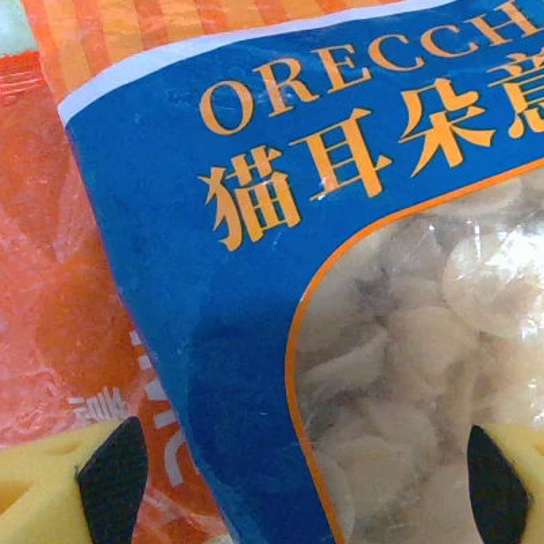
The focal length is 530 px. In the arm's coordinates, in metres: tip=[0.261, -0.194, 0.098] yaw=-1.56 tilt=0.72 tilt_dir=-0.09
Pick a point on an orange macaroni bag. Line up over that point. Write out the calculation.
Orange macaroni bag: at (6, 344)
Going straight down, the gripper lands at: (306, 416)
Offset right in the image ~ -0.068 m
Offset up in the image ~ 0.013 m
Image right, in the arm's axes = (cos(yaw), sin(yaw)) = (cos(-1.56), sin(-1.56)) = (0.011, -1.000)
Image up, in the arm's axes = (-sin(yaw), cos(yaw)) = (1.000, 0.011)
Move = offset right * image right + offset up * image up = -0.068 * (0.011, -1.000) + 0.013 * (1.000, 0.011) = (0.012, 0.068) m
New position = tip + move = (0.261, -0.194) + (0.012, 0.068) = (0.273, -0.126) m
Distance to move = sqrt(0.012**2 + 0.068**2) = 0.069 m
Lined up to begin with (within 0.02 m)? 0.069 >= 0.02, so no
